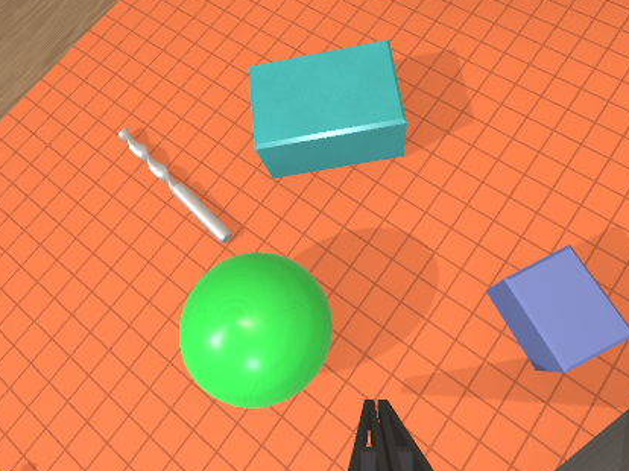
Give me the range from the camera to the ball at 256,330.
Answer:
roughly 10.1 centimeters
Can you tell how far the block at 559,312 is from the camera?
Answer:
roughly 10.8 centimeters
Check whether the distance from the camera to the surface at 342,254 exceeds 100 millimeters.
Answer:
yes
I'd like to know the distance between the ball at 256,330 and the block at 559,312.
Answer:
roughly 7.8 centimeters
